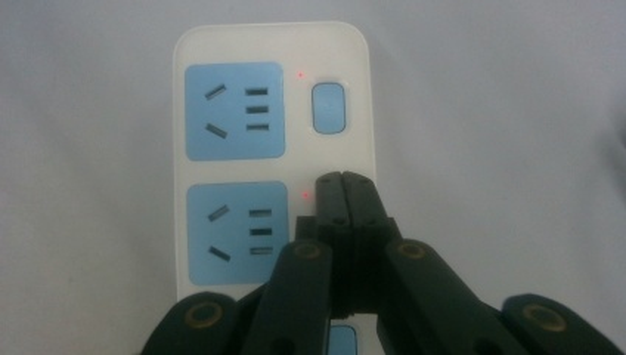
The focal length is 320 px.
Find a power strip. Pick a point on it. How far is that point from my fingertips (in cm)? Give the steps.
Where the fingertips would meet: pixel (337, 196), depth ≈ 11.2 cm
Power strip: pixel (275, 127), depth ≈ 11.2 cm
Forward = object depth − fingertip depth = 11.2 − 11.2 = 0.0 cm
Right of the fingertips ≈ -2.2 cm
Down from the fingertips ≈ -2.4 cm
Distance = √(forward² + right² + down²) = √(0.0² + (-2.2)² + (-2.4)²) = 3.3 cm
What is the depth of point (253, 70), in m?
0.11
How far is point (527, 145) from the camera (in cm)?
14.3
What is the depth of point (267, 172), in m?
0.11
